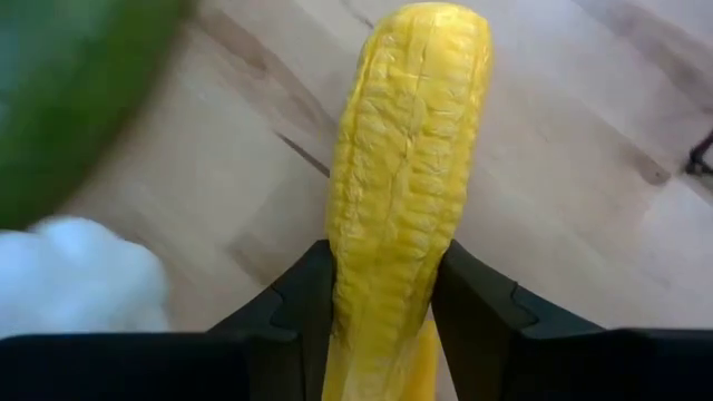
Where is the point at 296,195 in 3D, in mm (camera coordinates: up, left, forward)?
(1, 21, 131)

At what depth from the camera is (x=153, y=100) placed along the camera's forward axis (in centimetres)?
13.3

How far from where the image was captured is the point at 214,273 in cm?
12.5

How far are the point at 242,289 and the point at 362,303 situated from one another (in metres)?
0.052

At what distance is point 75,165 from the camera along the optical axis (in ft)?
0.366

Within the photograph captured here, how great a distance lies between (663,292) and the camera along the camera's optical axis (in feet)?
0.432

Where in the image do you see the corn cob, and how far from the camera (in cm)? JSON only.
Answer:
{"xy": [403, 177], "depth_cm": 9.1}

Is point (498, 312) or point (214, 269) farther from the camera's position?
point (214, 269)

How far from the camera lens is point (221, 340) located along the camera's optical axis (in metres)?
0.035

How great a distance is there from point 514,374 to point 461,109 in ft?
0.197

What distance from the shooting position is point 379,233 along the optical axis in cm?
9.2

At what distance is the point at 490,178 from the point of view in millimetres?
135

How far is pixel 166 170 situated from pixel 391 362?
10.0 cm

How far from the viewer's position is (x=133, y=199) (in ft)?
0.419

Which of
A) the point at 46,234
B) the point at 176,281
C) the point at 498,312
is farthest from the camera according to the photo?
the point at 176,281

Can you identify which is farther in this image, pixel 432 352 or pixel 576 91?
pixel 576 91

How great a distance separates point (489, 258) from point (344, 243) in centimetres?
6.4

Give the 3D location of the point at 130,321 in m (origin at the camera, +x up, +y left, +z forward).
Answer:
(-0.032, 0.057, 0.092)
